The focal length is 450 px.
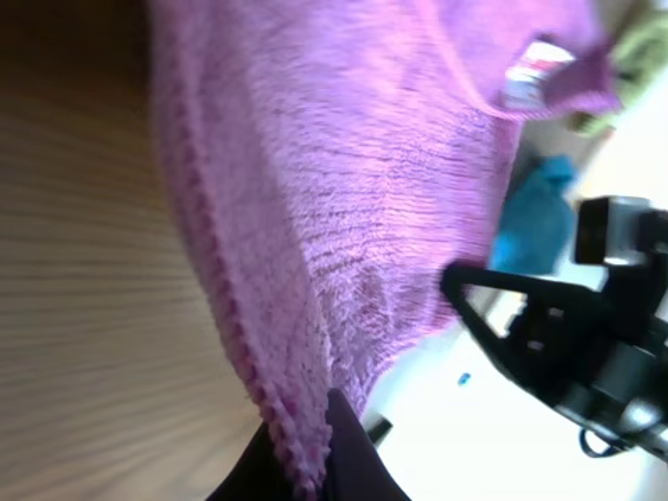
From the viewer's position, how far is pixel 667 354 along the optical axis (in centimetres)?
23.9

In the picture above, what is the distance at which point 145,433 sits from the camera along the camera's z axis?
0.573ft

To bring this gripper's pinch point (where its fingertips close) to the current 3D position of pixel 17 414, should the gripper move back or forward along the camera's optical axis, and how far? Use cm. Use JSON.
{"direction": "forward", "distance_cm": 2.1}

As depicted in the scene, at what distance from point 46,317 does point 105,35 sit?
68 millimetres

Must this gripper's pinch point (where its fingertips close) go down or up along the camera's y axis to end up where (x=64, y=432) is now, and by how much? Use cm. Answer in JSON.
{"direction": "down", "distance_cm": 2.3}

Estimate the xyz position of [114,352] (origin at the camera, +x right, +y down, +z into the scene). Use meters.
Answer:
(-0.067, 0.031, 0.134)

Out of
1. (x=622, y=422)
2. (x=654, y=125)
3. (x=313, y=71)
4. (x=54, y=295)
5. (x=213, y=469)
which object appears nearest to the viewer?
(x=54, y=295)

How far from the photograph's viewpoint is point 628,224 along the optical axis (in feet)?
0.846

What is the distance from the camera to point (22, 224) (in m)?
0.090

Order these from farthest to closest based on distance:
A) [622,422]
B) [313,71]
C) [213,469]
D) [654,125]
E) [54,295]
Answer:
[654,125]
[213,469]
[622,422]
[313,71]
[54,295]

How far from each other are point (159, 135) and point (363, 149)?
8.6cm

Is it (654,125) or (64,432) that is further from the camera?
(654,125)

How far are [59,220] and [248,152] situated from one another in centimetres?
5.1

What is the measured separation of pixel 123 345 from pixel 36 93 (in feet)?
0.270

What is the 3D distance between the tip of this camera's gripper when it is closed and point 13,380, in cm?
7.6

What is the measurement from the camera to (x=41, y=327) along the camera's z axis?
10.8cm

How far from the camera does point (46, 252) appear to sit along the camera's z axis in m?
0.098

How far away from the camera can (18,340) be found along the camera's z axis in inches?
4.11

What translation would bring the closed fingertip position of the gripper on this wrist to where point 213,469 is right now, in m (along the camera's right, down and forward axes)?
(-0.064, 0.093, 0.162)

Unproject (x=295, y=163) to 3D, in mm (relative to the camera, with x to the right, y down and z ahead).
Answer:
(-12, -28, 144)

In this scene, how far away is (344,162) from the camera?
16.4 centimetres

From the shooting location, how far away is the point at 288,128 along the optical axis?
13.6 centimetres

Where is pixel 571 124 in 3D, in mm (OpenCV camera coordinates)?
(312, -166, 611)

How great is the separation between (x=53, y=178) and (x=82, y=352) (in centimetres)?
5.6

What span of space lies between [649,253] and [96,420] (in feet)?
0.904

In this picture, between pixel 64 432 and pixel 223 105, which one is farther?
pixel 64 432

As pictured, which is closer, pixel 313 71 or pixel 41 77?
pixel 41 77
